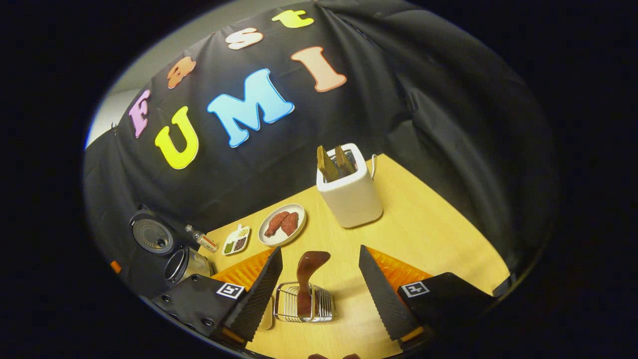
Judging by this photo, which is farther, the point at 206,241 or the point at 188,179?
the point at 188,179

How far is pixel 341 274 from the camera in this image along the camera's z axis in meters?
0.298

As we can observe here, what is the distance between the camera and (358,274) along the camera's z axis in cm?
28.0

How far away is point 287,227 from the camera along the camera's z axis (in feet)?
1.655

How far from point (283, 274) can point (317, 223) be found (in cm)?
20.9

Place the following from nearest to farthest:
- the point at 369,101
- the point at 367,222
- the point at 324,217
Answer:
the point at 367,222 → the point at 324,217 → the point at 369,101

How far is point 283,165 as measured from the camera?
0.752 m

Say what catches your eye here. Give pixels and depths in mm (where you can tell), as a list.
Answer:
- dark wooden spoon (308, 271): 162 mm
- small wire holder (305, 309)
- white box holder (350, 197): 346 mm
- cooker (180, 264)

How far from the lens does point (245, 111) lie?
24.34 inches

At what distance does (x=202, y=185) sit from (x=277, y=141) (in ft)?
1.703

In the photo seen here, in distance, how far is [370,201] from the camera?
355 mm

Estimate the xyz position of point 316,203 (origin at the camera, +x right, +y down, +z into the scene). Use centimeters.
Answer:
(-1.1, 8.5, 58.5)

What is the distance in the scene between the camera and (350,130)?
72.5cm

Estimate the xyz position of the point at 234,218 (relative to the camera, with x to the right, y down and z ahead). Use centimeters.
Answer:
(-50.7, 23.9, 84.0)

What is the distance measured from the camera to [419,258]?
24.1 centimetres

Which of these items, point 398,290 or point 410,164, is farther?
point 410,164

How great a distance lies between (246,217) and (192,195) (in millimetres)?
385

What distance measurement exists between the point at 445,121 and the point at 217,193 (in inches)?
47.41
